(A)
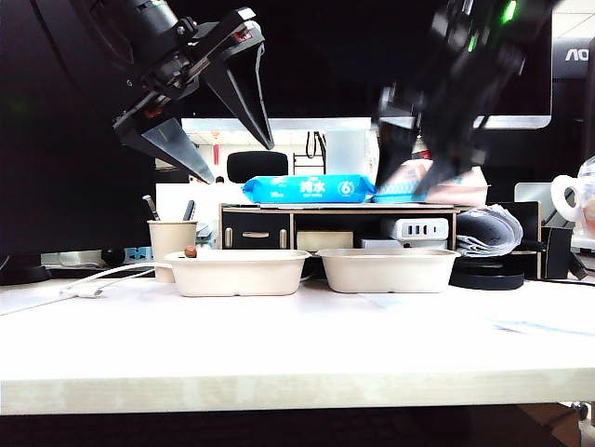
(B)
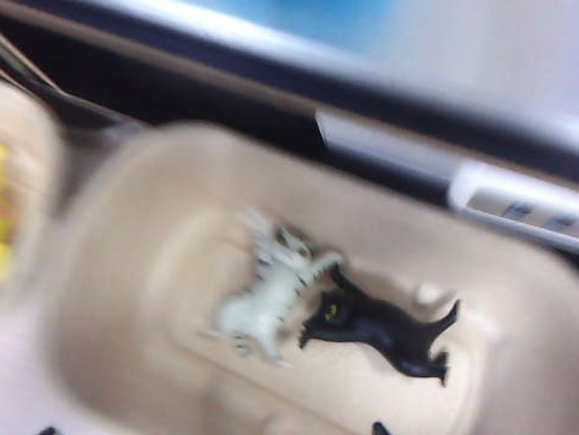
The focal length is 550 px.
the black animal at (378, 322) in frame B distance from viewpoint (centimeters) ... 21.2
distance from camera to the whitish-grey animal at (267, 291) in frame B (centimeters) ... 23.2
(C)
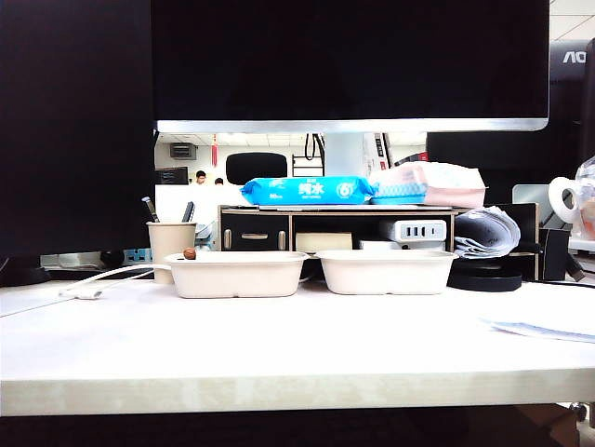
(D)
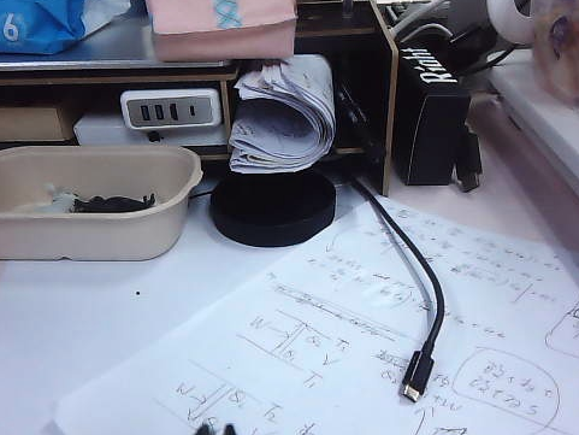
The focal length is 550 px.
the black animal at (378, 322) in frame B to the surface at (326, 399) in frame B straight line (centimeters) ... 4.1
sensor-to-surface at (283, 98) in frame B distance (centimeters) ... 13.9
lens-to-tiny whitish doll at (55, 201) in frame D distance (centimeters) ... 45.2
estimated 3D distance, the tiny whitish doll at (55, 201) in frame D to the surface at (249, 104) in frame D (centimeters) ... 18.1
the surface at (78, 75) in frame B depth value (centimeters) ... 22.1
